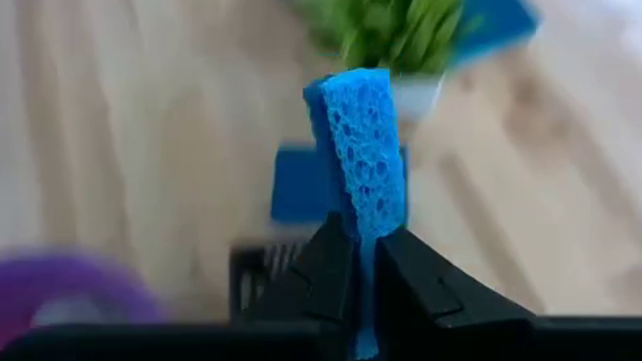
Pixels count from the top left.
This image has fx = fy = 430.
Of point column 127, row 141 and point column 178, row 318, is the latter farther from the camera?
No.

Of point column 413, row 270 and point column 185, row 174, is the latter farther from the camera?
Yes.

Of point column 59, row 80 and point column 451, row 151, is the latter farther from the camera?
No.

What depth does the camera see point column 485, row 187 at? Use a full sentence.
The depth at point column 485, row 187 is 33.2 cm.

